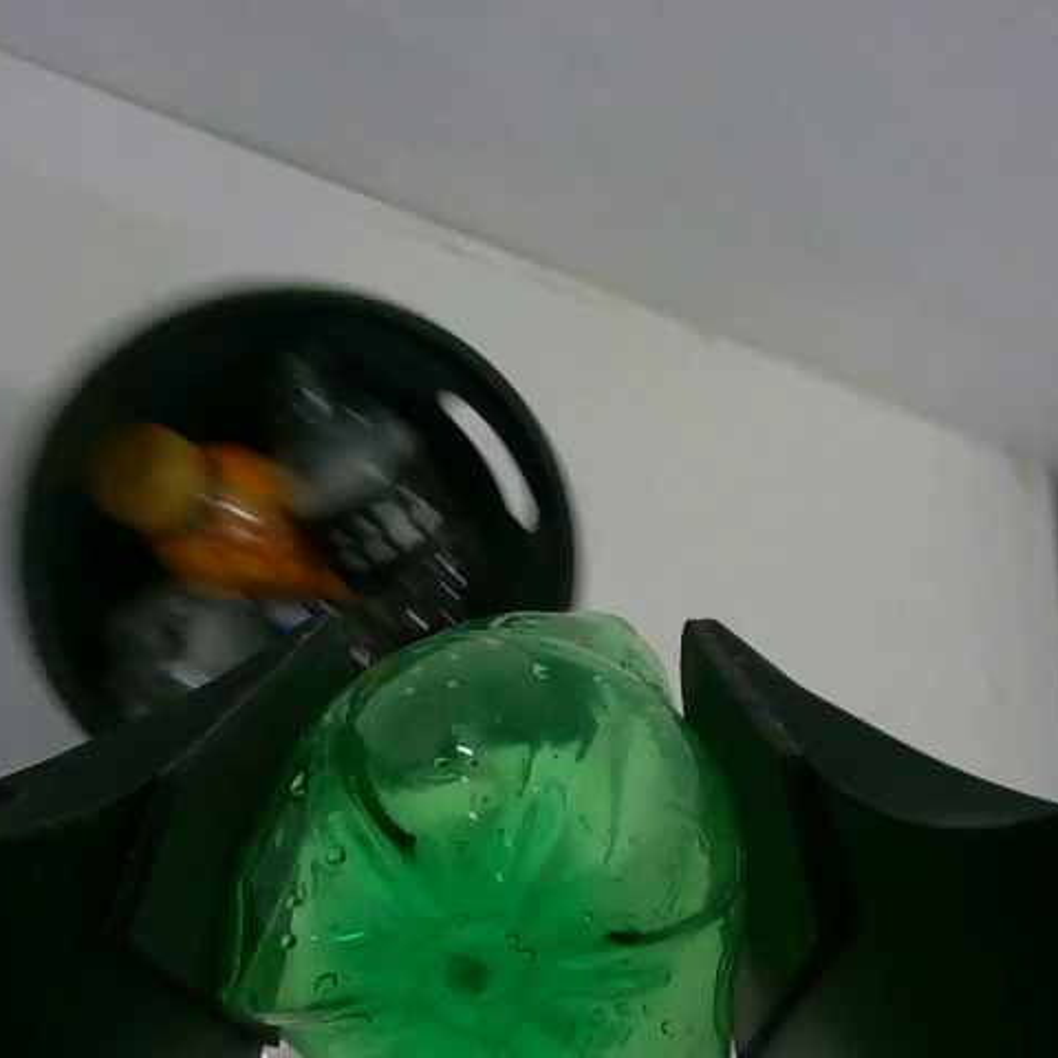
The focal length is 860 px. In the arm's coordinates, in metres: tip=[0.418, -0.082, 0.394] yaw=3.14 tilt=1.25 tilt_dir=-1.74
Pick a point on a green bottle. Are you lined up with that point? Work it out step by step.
Green bottle: pixel (492, 860)
Going straight down, the gripper lands at: (228, 768)
Offset right in the image: about -0.021 m (as if seen from straight overhead; perspective puts the point's pixel right of the landing spot)
Offset up in the image: about -0.035 m
Image right, in the arm's axes = (cos(yaw), sin(yaw)) = (cos(3.14), sin(3.14)) = (-1.000, 0.002)
Image up, in the arm's axes = (-sin(yaw), cos(yaw)) = (-0.002, -1.000)
Move = offset right * image right + offset up * image up = -0.021 * (-1.000, 0.002) + (-0.035) * (-0.002, -1.000) = (0.021, 0.035) m
New position = tip + move = (0.418, -0.082) + (0.021, 0.035) = (0.439, -0.047) m
Distance to move = sqrt(0.021^2 + 0.035^2) = 0.041 m
Lined up (within 0.02 m)? 0.041 >= 0.02, so no
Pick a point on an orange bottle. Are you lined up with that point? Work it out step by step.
Orange bottle: pixel (210, 508)
Going straight down, the gripper lands at: (228, 768)
Offset right in the image: about -0.039 m
Offset up in the image: about 0.085 m
Image right, in the arm's axes = (cos(yaw), sin(yaw)) = (cos(3.14), sin(3.14)) = (-1.000, 0.002)
Image up, in the arm's axes = (-sin(yaw), cos(yaw)) = (-0.002, -1.000)
Move = offset right * image right + offset up * image up = -0.039 * (-1.000, 0.002) + 0.085 * (-0.002, -1.000) = (0.039, -0.085) m
New position = tip + move = (0.418, -0.082) + (0.039, -0.085) = (0.457, -0.167) m
Distance to move = sqrt(0.039^2 + (-0.085)^2) = 0.094 m
Lined up (within 0.02 m)? 0.094 >= 0.02, so no
